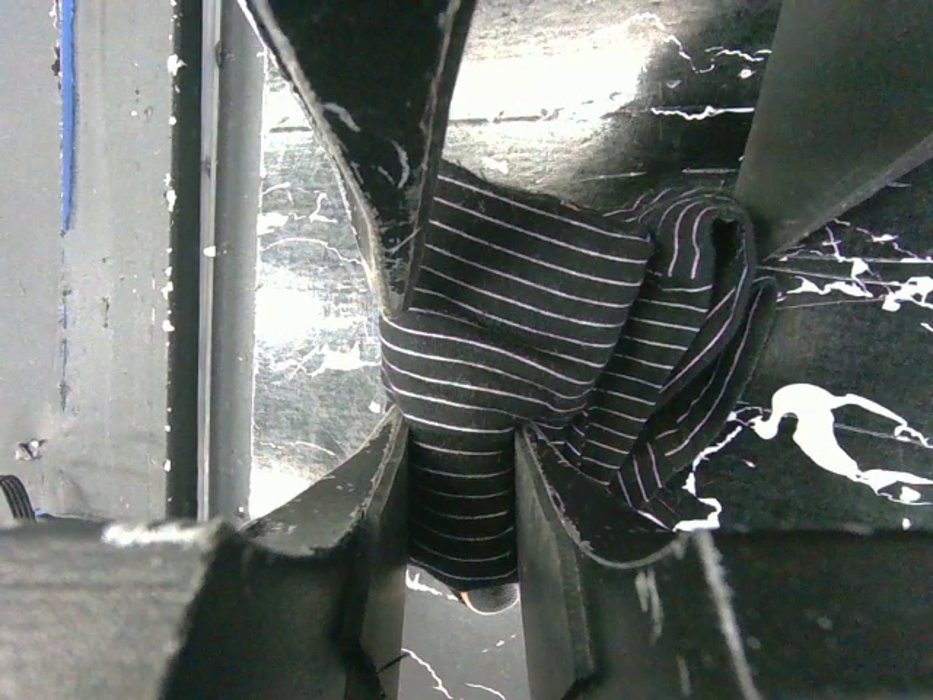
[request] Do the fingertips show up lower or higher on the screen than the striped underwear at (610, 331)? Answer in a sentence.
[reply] The fingertips are lower in the frame.
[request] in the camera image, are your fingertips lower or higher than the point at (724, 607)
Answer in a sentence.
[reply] In the camera image, the fingertips appear higher than the point at (724, 607).
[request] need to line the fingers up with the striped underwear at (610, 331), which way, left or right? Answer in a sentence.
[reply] For the striped underwear at (610, 331), it's right.
